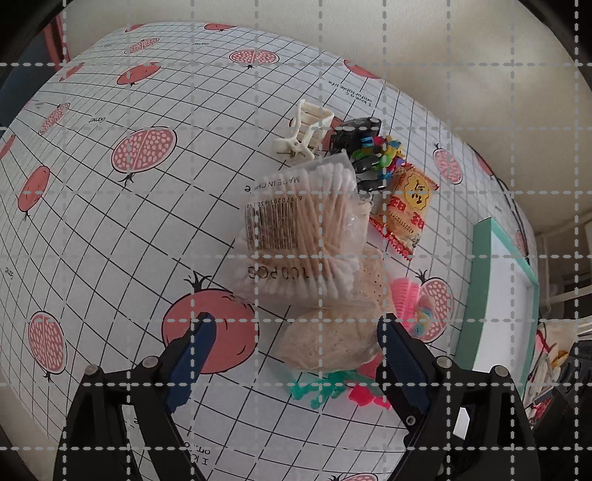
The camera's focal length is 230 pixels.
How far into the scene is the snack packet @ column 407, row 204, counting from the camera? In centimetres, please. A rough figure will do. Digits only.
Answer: 18
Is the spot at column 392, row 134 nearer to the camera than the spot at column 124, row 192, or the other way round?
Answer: spot at column 124, row 192
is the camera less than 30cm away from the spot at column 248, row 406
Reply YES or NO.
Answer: YES
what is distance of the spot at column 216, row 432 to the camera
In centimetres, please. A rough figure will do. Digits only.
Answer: 13
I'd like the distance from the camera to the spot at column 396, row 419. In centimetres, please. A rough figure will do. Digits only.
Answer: 16
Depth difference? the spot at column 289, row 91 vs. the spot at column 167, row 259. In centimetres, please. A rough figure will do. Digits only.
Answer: 7
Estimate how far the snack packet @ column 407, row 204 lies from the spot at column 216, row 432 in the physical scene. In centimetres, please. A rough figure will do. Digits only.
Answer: 25
